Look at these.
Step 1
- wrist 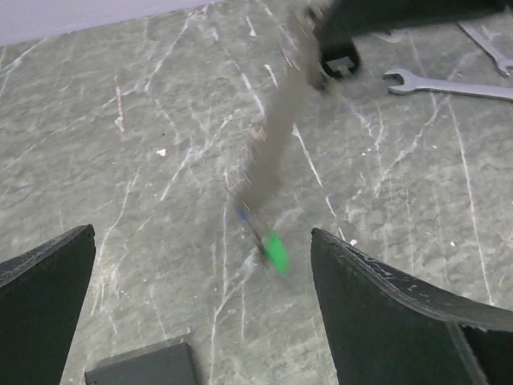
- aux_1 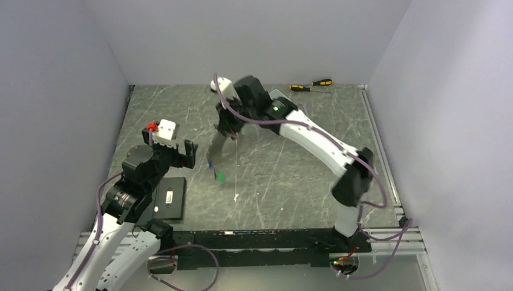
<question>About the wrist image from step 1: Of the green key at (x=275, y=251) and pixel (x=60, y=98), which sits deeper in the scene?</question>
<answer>pixel (x=60, y=98)</answer>
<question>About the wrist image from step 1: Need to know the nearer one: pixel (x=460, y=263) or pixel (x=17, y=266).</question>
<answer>pixel (x=17, y=266)</answer>
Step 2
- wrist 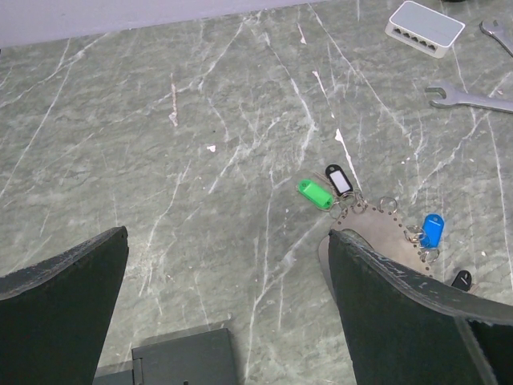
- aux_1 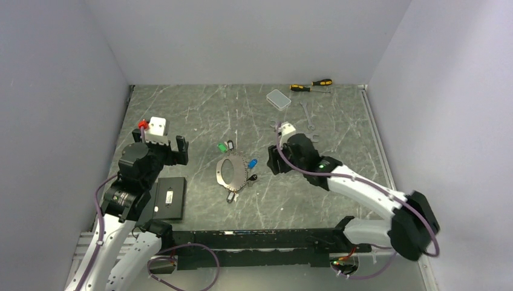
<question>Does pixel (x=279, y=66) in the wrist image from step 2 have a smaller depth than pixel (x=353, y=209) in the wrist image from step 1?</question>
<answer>nope</answer>
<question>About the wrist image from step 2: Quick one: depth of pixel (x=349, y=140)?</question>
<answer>48.6 cm</answer>
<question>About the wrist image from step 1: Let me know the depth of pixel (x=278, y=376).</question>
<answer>36.8 cm</answer>
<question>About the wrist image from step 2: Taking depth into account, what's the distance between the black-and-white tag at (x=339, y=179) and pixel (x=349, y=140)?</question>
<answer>6.7 cm</answer>
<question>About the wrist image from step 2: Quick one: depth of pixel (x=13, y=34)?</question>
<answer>55.5 cm</answer>
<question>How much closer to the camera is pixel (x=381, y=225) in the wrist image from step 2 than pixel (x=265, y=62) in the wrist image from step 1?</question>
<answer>12.4 cm</answer>
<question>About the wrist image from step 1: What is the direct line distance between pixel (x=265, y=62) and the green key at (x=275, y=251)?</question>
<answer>31.7 cm</answer>
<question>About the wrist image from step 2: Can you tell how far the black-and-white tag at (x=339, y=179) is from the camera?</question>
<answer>45.4 cm</answer>
